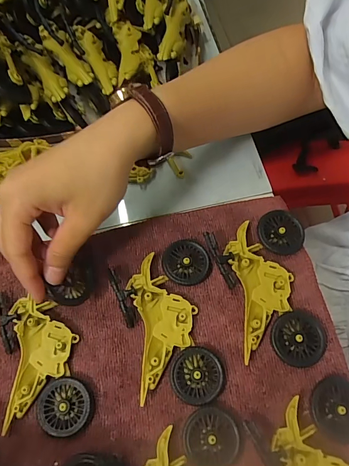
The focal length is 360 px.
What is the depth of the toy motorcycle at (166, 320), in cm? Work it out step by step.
Edge pixels: (153, 252), (141, 406)
True span: about 11.5 cm
Span in pixels = sqrt((153 - 141)^2 + (406 - 252)^2) = 154 px
Depth = focal length * true span / span in pixels = 360 * 11.5 / 154 = 26.9 cm
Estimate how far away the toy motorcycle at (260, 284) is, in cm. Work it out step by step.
Edge pixels: (248, 220), (246, 365)
True span: about 11.1 cm
Span in pixels = sqrt((248 - 246)^2 + (365 - 220)^2) = 145 px
Depth = focal length * true span / span in pixels = 360 * 11.1 / 145 = 27.6 cm
